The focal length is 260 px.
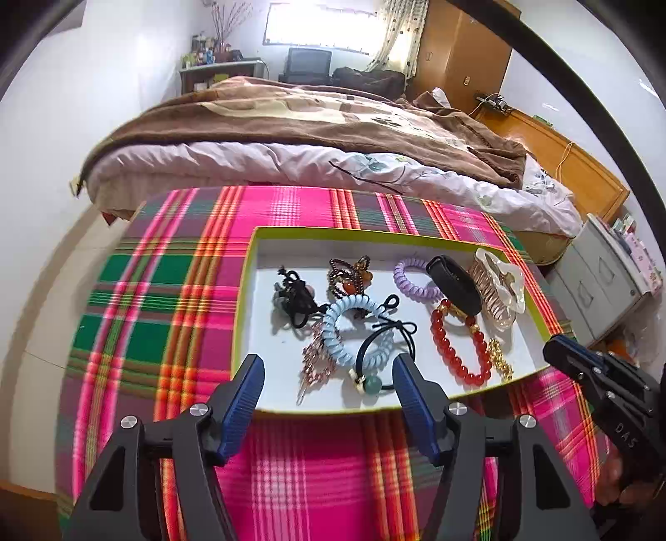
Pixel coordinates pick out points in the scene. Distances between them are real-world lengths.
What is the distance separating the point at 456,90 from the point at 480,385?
7.426ft

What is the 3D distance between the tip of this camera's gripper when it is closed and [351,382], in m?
0.049

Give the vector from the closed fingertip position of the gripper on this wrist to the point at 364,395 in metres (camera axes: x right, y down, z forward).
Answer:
(0.024, 0.037, 0.033)

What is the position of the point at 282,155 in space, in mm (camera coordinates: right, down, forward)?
(-108, -310, 520)

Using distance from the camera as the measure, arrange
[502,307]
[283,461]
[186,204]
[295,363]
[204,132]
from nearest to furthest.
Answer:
[283,461]
[295,363]
[502,307]
[186,204]
[204,132]

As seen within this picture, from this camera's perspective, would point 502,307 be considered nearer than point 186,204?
Yes

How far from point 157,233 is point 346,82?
2.372 m

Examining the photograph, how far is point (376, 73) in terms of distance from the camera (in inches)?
68.91

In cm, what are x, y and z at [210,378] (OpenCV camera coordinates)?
(-8.1, 5.9, 15.4)

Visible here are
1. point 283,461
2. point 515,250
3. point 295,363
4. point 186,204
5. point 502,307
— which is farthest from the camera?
point 515,250

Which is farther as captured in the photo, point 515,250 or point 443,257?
point 515,250

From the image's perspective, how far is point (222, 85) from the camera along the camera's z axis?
1.062 meters

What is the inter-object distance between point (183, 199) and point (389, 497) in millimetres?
371

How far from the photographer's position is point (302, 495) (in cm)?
11.6

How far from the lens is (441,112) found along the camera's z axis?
4.516 feet

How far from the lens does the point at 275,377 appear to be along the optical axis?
16.2cm

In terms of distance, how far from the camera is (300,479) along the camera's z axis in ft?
0.403

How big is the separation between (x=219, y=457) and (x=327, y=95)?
166.5cm

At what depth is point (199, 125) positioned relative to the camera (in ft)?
1.767

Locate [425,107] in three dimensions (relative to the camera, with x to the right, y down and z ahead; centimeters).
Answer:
(71.5, -138.0, 146.0)

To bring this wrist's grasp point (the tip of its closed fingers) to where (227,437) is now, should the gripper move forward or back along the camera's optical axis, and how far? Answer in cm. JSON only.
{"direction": "back", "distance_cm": 6.3}

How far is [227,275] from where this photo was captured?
0.212m

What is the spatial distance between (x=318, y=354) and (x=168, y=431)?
119mm

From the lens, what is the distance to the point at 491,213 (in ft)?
2.064

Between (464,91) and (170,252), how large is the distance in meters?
2.324

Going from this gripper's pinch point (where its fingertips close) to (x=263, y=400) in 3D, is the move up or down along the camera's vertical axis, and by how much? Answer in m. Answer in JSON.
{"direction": "down", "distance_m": 0.036}

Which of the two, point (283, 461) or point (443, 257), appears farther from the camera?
point (443, 257)
